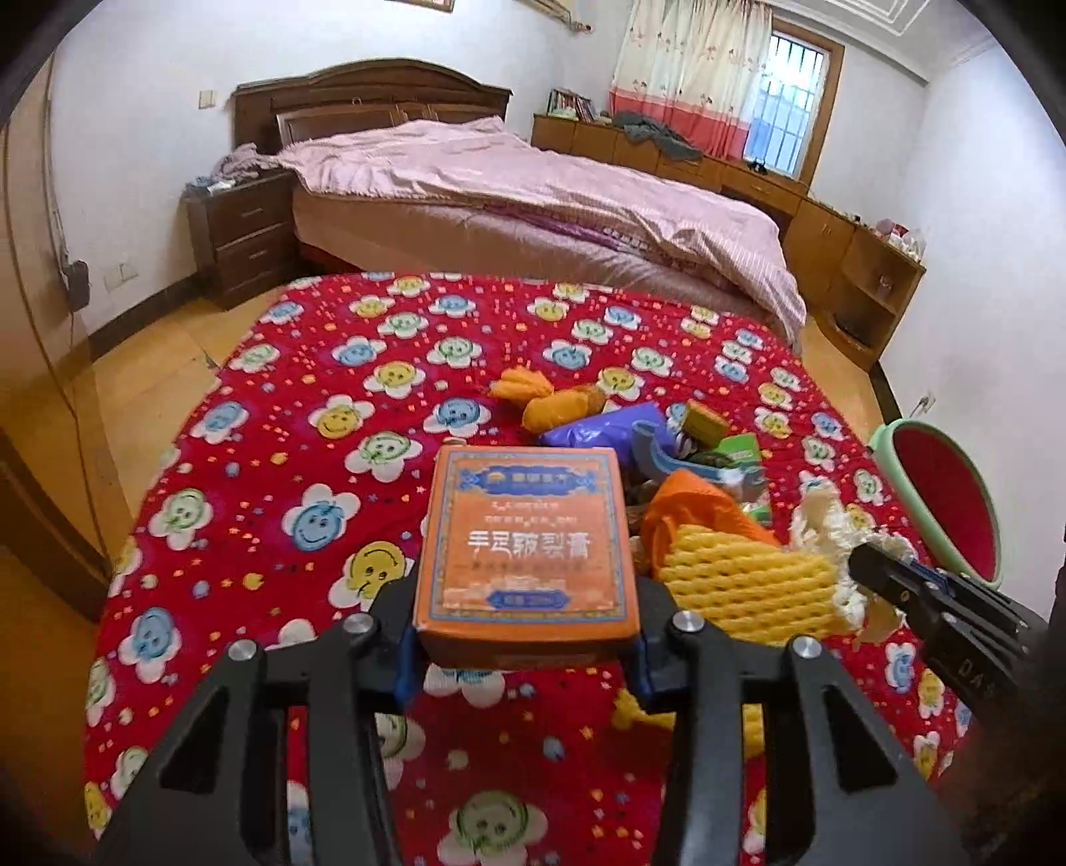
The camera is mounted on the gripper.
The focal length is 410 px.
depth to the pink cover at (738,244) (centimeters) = 79.5
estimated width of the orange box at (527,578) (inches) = 1.8
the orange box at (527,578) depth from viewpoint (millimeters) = 83
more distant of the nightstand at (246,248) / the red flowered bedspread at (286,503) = nightstand
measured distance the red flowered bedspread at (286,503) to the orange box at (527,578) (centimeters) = 16.2
